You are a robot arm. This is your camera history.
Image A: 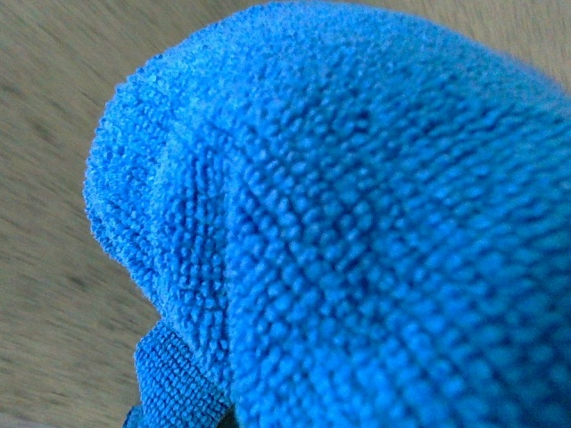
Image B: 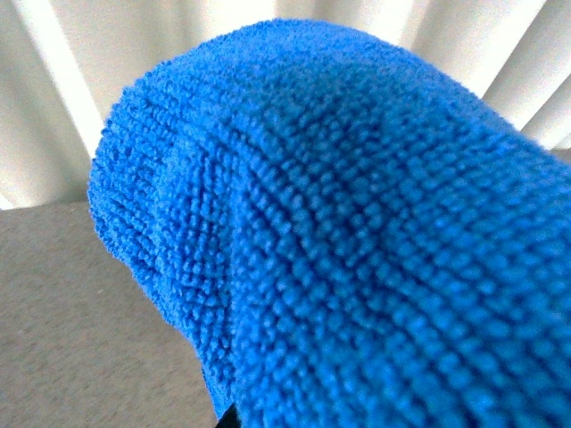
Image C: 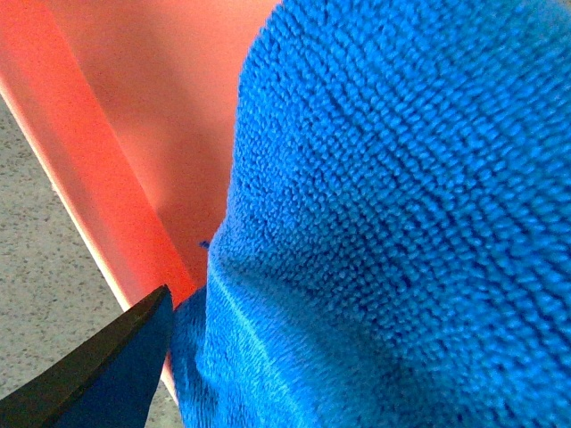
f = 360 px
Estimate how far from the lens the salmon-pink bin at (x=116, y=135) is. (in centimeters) 24.6cm
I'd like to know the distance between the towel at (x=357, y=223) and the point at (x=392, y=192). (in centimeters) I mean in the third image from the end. 0.8cm
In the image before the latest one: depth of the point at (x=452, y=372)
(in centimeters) 4.0cm
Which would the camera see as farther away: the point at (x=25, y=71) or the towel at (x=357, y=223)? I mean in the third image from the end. the point at (x=25, y=71)
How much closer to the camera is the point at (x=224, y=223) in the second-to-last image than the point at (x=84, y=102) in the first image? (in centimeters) 7.8cm
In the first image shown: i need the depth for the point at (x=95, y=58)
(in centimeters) 15.0cm
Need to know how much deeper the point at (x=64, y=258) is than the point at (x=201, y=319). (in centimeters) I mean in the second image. 37.7cm
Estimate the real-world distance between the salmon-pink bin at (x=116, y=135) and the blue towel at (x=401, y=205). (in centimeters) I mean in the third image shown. 23.5cm
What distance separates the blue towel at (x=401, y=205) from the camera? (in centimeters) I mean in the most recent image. 6.6cm
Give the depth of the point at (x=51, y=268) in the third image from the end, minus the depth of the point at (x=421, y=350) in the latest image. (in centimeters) 6.7cm
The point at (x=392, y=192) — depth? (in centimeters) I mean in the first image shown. 5.6cm
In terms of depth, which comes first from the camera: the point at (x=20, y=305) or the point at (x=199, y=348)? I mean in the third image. the point at (x=199, y=348)
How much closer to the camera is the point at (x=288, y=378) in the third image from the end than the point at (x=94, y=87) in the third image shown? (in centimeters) 17.1cm
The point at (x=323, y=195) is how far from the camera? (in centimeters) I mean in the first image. 5.9cm
